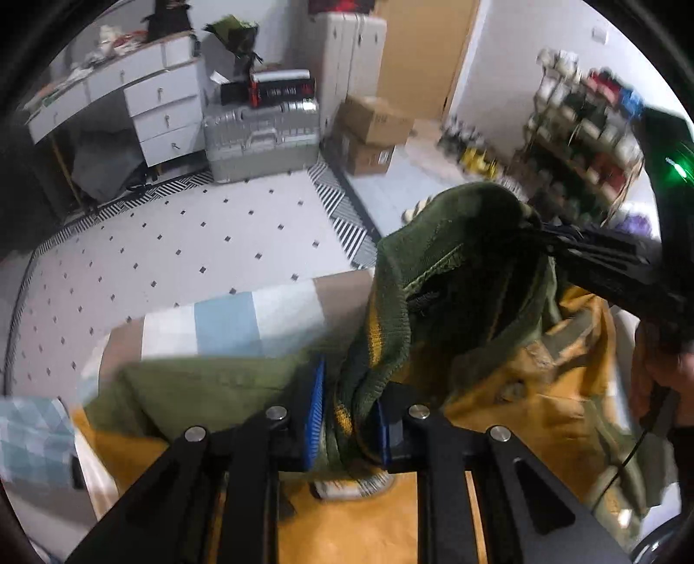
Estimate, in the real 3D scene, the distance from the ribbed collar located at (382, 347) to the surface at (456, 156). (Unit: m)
Approximately 1.660 meters
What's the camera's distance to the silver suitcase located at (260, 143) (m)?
Approximately 0.939 meters
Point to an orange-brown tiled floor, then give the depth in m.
I can't tell, because I don't see any orange-brown tiled floor.
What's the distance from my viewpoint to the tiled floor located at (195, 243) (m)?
Approximately 0.898 meters
